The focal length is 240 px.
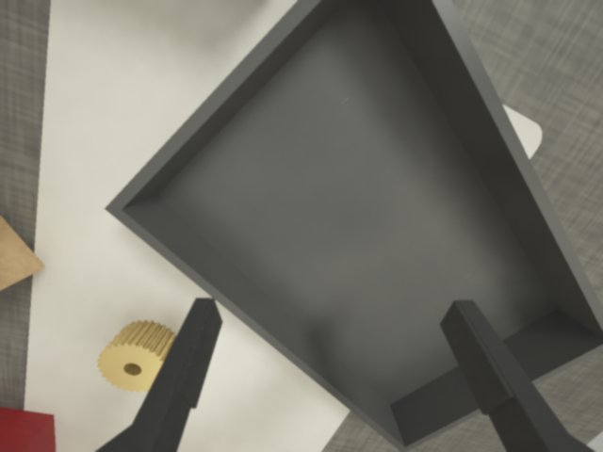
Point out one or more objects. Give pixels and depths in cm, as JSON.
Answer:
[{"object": "gear", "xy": [138, 349], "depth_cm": 14.4}, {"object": "tray", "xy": [368, 212], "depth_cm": 13.7}]

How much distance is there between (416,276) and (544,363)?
3.81 inches

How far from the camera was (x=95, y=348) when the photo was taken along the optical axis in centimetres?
16.8

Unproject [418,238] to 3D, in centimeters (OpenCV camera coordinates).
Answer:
(7.1, 0.8, 14.4)

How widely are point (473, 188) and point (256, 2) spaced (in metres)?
0.144

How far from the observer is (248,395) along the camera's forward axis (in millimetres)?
188

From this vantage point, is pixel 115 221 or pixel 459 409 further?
pixel 459 409

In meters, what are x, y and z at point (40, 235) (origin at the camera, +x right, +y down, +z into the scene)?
(-0.152, 0.006, 0.138)

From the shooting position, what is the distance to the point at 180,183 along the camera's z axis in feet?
0.419

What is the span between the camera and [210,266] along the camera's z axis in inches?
4.97

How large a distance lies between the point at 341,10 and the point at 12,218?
207 millimetres

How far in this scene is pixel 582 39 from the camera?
0.379 ft

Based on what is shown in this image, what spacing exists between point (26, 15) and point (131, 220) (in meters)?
0.103

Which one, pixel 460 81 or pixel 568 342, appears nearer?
pixel 460 81

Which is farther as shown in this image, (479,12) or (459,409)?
(459,409)

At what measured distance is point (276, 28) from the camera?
0.271 ft

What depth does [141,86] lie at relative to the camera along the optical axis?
114mm

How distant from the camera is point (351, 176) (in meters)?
0.130
